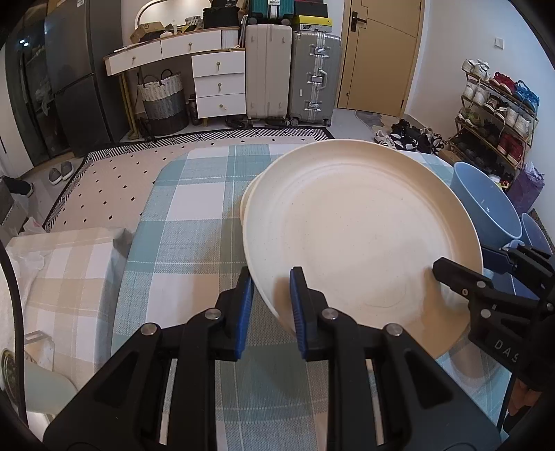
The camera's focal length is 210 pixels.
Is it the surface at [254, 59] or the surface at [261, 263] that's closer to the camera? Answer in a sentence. Comparing how far the surface at [254, 59] and the surface at [261, 263] are from the camera, the nearer is the surface at [261, 263].
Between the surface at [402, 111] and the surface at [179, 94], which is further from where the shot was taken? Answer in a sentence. Of the surface at [179, 94] and the surface at [402, 111], the one with the larger depth is the surface at [402, 111].
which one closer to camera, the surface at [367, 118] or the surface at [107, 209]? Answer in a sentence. Looking at the surface at [367, 118] and the surface at [107, 209], the camera sits closer to the surface at [107, 209].
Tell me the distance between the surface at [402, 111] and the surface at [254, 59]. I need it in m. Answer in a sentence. distance from the surface at [402, 111] to the surface at [254, 59] is roughly 2.41 metres
